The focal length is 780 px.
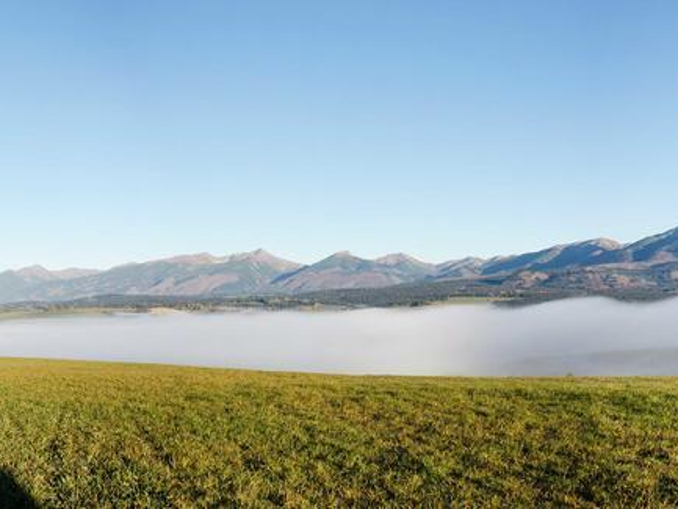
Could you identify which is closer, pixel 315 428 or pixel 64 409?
pixel 315 428

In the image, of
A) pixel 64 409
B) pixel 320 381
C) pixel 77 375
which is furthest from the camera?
pixel 77 375

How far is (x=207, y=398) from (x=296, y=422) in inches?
248

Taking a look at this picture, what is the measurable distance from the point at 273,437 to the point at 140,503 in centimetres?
532

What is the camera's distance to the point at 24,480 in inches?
517

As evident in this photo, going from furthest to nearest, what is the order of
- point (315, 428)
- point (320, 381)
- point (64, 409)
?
point (320, 381) > point (64, 409) > point (315, 428)

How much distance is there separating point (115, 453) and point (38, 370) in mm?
27772

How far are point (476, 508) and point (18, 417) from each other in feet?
44.9

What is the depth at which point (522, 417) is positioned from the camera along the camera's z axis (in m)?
18.1

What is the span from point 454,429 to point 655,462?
4.75m

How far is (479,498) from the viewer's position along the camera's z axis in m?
11.3

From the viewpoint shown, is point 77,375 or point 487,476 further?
point 77,375

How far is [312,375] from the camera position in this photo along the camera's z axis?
3602 centimetres

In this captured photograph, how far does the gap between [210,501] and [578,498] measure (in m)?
5.37

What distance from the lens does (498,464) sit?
43.9 feet

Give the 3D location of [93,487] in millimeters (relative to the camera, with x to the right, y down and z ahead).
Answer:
(-3780, 3652, 12551)

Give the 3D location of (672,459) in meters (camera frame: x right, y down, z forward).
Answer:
(5.83, 3.56, 13.12)

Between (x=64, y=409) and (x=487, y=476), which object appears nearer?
(x=487, y=476)

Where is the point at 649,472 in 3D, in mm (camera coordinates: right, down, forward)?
(5084, 3545, 12322)

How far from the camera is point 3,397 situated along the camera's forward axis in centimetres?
2525

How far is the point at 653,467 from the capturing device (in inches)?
498

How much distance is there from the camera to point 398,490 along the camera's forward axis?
11890mm

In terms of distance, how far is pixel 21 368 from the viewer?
4277cm
